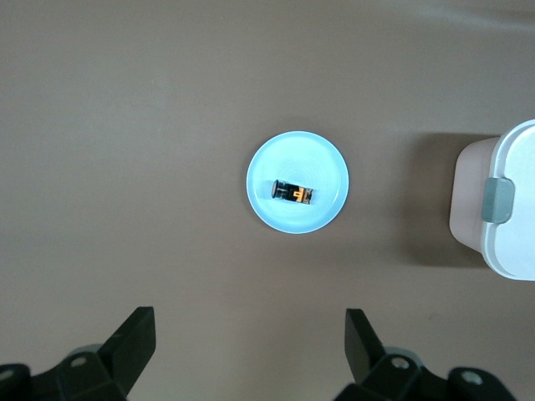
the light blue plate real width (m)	0.189
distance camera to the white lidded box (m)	0.473
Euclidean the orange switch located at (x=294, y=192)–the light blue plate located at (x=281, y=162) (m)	0.068
